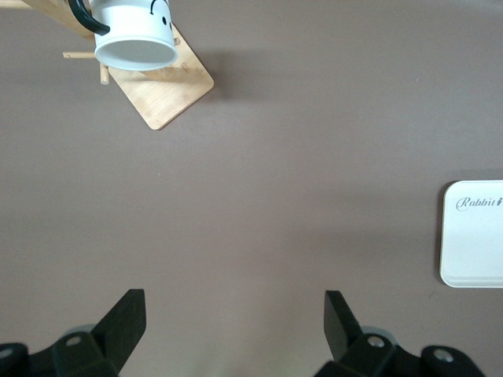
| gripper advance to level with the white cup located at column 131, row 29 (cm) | 18 |
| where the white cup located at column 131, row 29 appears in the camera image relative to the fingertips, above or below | above |
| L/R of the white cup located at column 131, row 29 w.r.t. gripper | left |
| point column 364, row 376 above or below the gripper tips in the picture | below |
